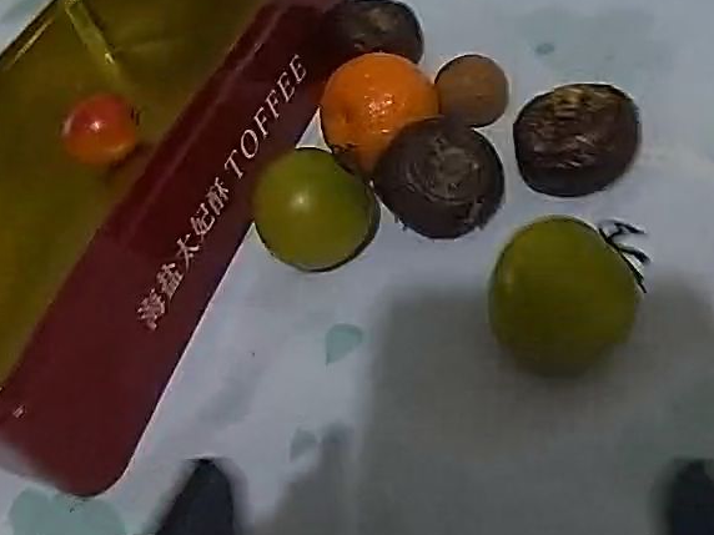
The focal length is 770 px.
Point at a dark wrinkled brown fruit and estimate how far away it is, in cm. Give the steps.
Location: (576, 137)
Endpoints: (513, 140), (639, 140)
Span in the image = 639 - 513 = 126 px
Real span ≈ 3.7 cm
Distance from the camera = focal length × real span / span in the image = 770 × 3.7 / 126 = 22.6 cm
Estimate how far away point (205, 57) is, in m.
0.35
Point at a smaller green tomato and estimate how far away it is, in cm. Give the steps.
Location: (312, 210)
Endpoints: (263, 171), (357, 251)
Span in the image = √((357 - 263)² + (251 - 171)²) = 123 px
Real span ≈ 3.7 cm
Distance from the camera = focal length × real span / span in the image = 770 × 3.7 / 123 = 23.2 cm
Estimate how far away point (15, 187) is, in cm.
33.4
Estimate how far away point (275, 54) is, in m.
0.27
